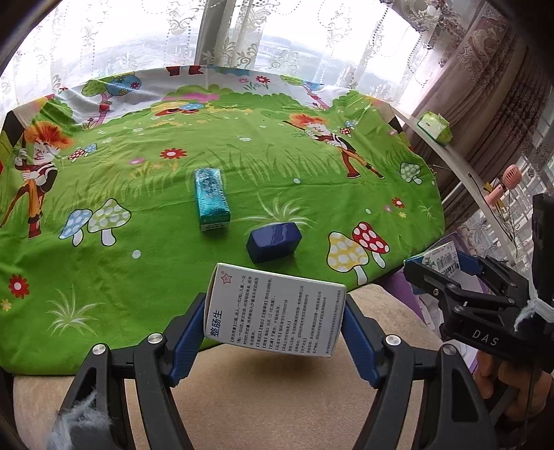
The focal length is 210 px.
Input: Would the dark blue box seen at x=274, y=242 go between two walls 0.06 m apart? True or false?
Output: True
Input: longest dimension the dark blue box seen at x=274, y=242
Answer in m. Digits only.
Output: 0.054
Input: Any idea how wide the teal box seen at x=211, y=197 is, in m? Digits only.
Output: 0.031
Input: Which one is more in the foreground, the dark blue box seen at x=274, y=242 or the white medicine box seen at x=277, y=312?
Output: white medicine box
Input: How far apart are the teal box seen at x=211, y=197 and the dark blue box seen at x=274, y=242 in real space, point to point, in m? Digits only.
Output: 0.078
